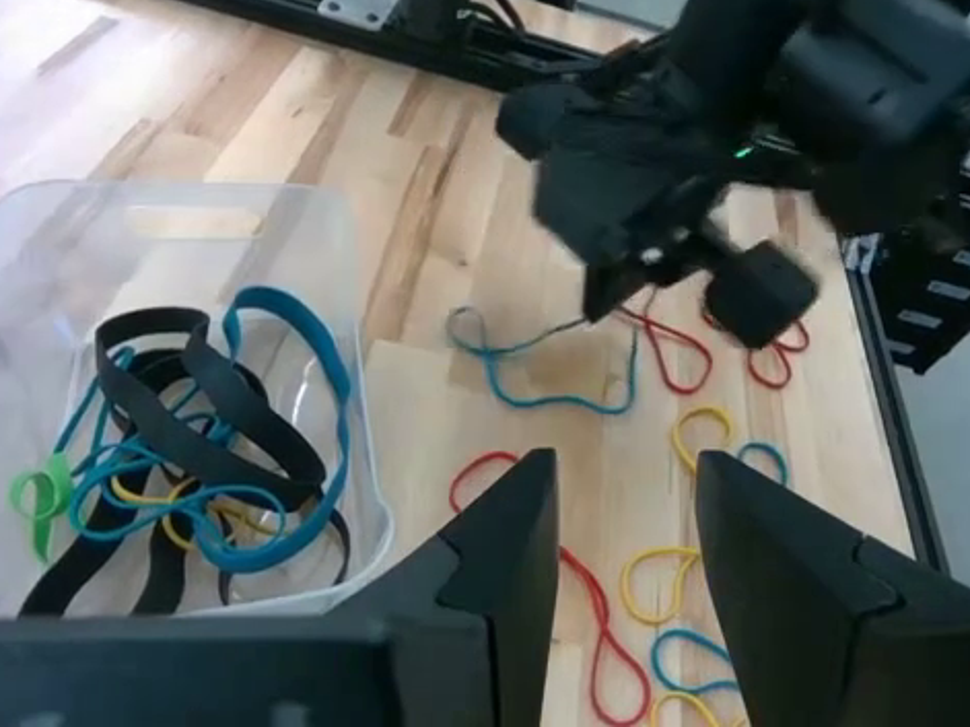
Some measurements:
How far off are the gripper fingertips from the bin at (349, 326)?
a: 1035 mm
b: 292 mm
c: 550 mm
b
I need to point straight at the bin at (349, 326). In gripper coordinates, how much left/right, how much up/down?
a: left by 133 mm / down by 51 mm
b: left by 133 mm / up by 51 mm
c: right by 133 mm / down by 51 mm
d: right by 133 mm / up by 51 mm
a
